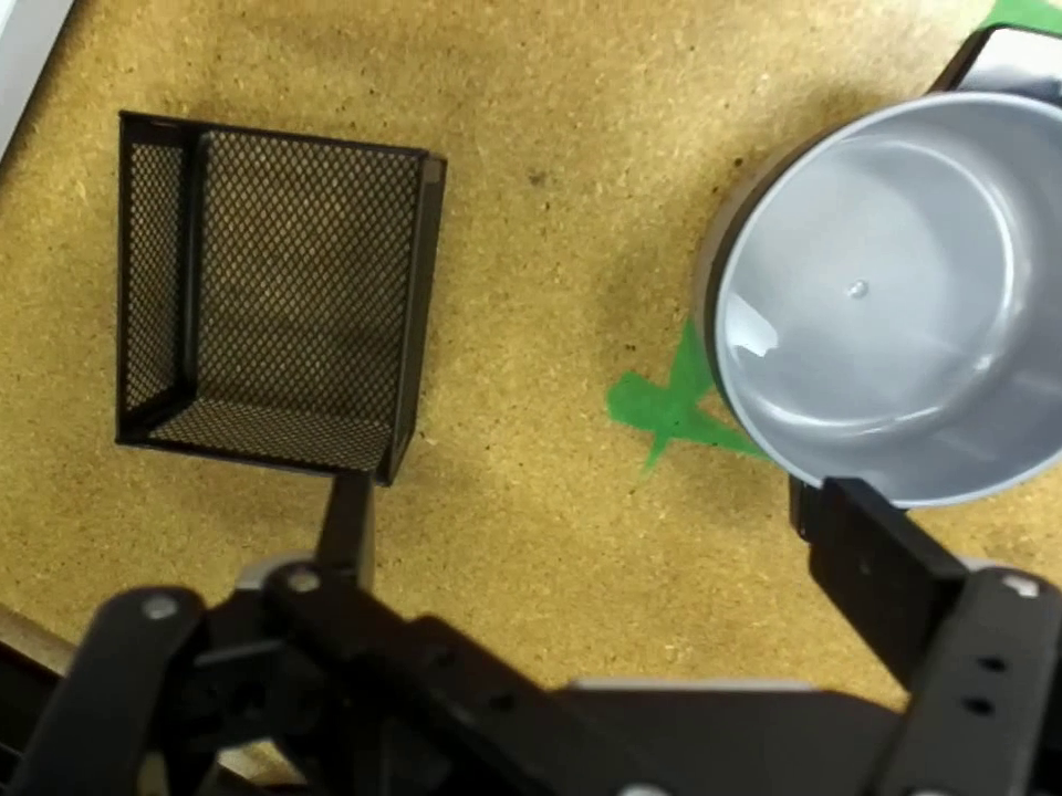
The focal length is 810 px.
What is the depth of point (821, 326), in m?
0.301
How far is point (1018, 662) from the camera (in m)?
0.091
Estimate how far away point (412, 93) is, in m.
0.297
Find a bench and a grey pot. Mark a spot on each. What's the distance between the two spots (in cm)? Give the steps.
Bench: pixel (537, 265), depth ≈ 30.8 cm
Grey pot: pixel (922, 331), depth ≈ 29.7 cm
Difference in the image plane ≈ 14.2 cm
Depth difference = 30.8 - 29.7 = 1.1 cm
Total distance = √(difference in the image plane² + depth difference²) = √(14.2² + 1.1²) = 14.2 cm
